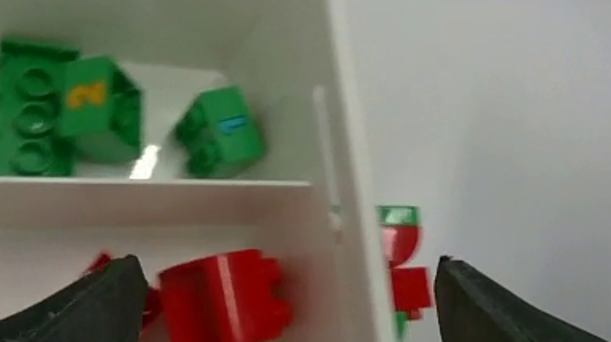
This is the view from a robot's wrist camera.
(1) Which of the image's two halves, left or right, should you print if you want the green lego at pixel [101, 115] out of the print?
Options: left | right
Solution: right
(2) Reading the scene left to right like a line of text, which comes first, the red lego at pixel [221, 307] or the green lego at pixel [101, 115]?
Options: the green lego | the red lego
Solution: the green lego
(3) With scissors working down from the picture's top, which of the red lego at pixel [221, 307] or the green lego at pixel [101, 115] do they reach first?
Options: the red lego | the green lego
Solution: the green lego
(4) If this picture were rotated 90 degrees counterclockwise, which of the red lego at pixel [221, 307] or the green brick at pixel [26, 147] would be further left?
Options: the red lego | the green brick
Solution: the green brick
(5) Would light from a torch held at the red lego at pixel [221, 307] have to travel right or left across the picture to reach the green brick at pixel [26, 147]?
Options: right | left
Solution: left
